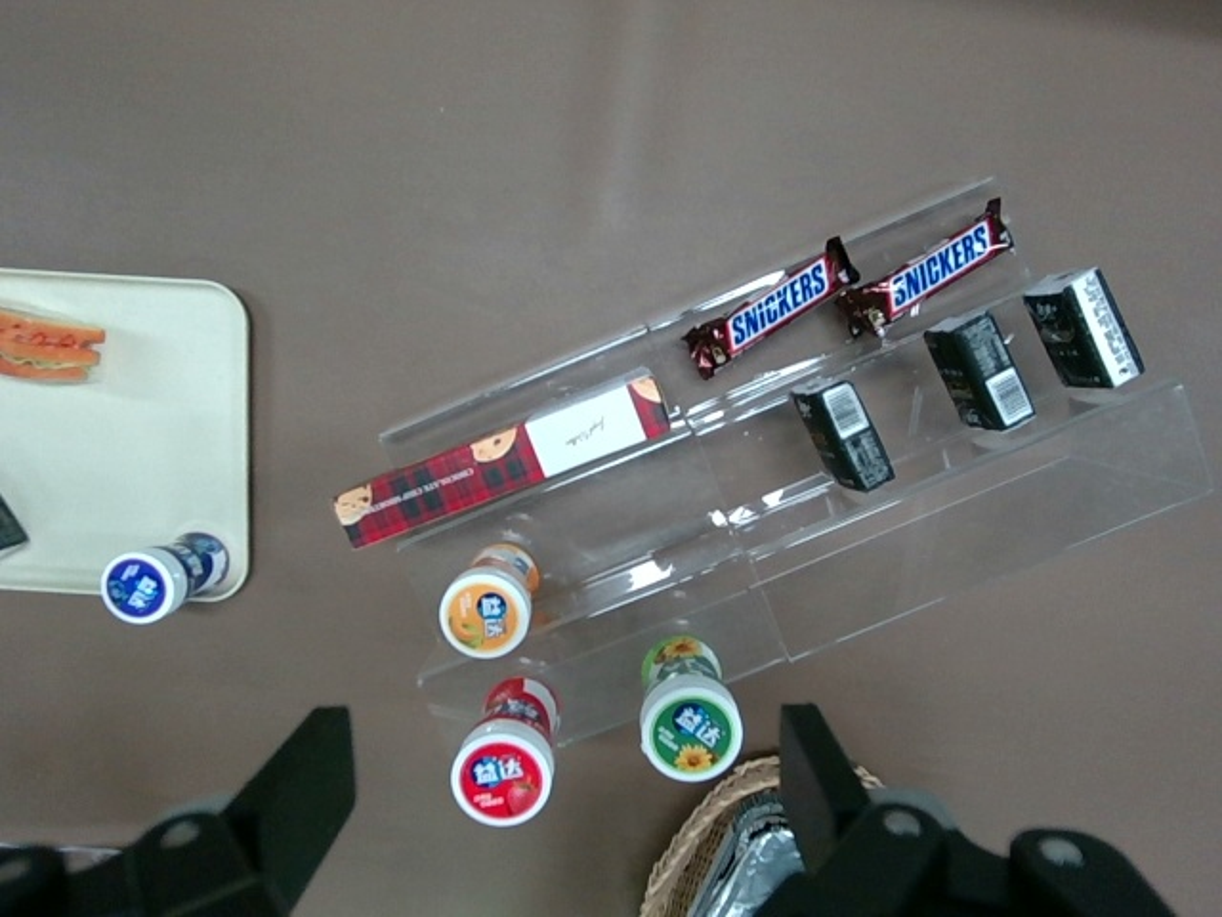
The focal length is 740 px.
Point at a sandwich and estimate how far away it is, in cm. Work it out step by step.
Location: (44, 348)
Edge pixels: (41, 379), (53, 318)
Size in the image = √((53 - 41)² + (379 - 318)²) = 62 px
Real size ≈ 5.0 cm
Depth = focal length · real size / size in the image = 740 · 5.0 / 62 = 59.7 cm
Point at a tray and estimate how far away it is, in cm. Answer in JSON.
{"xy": [128, 459], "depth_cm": 61.1}
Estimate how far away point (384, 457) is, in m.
0.61
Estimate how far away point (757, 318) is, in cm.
54.3
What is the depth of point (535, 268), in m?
0.59
